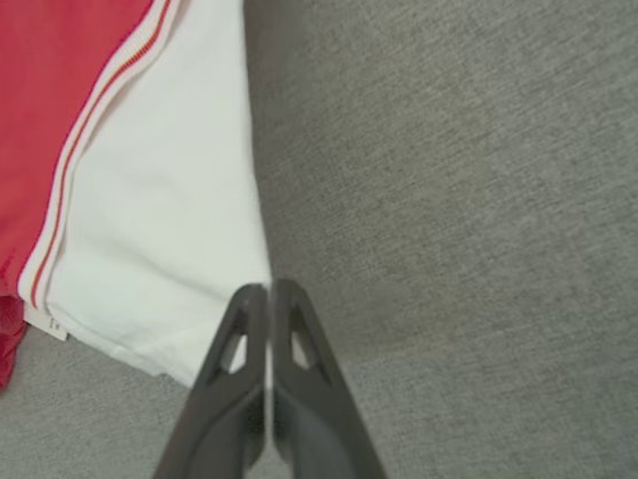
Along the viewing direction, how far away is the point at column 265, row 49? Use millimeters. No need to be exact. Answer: 179 millimetres
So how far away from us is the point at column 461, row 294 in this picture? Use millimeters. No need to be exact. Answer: 146 millimetres
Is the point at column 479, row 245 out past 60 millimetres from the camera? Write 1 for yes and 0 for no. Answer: 1
